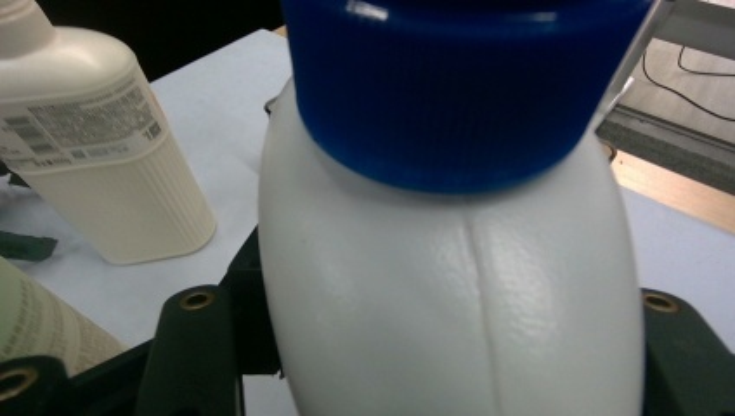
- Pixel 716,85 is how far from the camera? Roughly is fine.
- Somewhere near 158cm.
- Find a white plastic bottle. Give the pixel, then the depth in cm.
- 451,304, 6cm
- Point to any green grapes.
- I can't spot any green grapes.
